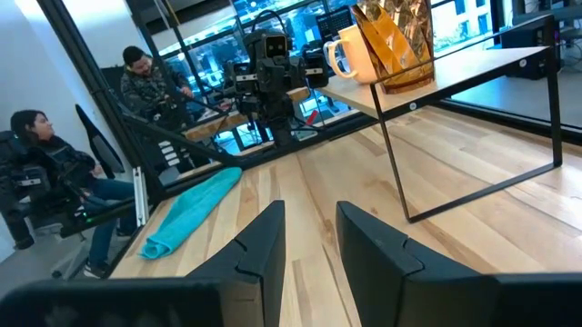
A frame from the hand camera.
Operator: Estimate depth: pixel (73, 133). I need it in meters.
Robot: 3.410 m.
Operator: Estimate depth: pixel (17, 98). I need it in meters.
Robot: 3.090 m.
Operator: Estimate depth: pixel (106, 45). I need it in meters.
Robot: 3.403 m.
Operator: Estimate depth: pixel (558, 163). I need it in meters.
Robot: 0.365 m.
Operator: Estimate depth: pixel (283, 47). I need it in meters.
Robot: 0.591 m.
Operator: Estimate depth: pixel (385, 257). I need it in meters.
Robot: 0.069 m.
